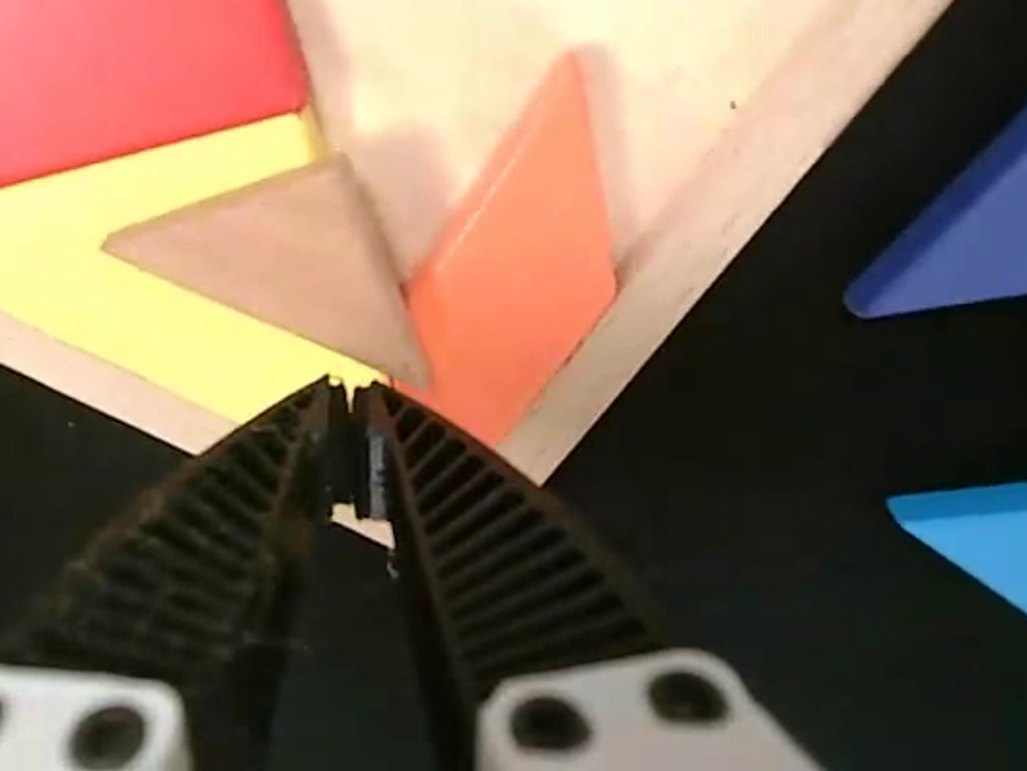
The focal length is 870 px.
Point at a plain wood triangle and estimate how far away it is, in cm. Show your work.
Location: (273, 246)
Edges: (262, 319), (331, 156)
Size in the image = √((331 − 262)² + (319 − 156)²) = 177 px
Physical size ≈ 2.6 cm
Distance from the camera = focal length × physical size ÷ size in the image = 870 × 2.6 ÷ 177 = 12.8 cm
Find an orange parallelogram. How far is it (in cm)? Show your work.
Location: (516, 275)
Edges: (462, 203), (607, 304)
Size in the image = √((607 − 462)² + (304 − 203)²) = 177 px
Physical size ≈ 2.6 cm
Distance from the camera = focal length × physical size ÷ size in the image = 870 × 2.6 ÷ 177 = 12.8 cm
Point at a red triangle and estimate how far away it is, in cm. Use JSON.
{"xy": [69, 12], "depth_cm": 11.2}
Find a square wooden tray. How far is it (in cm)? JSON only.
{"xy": [720, 207], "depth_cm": 12.1}
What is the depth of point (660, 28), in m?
0.114
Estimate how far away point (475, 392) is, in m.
0.134
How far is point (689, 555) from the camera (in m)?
0.157
